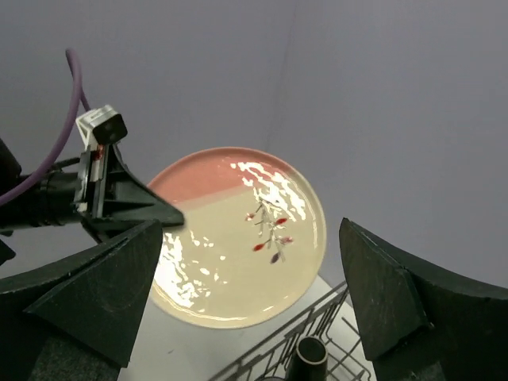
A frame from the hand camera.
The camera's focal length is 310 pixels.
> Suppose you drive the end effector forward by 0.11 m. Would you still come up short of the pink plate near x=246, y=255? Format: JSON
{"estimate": false}
